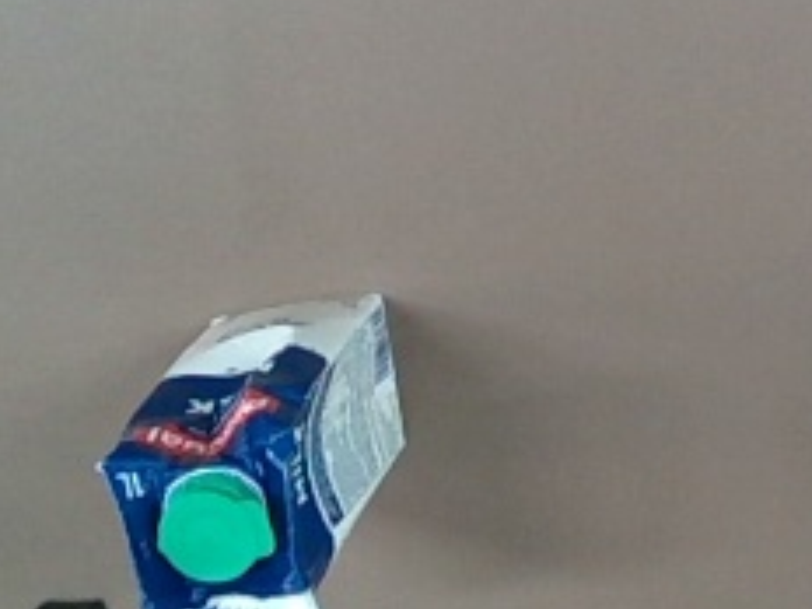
narrower than 61 millimeters, the green cap?
Yes.
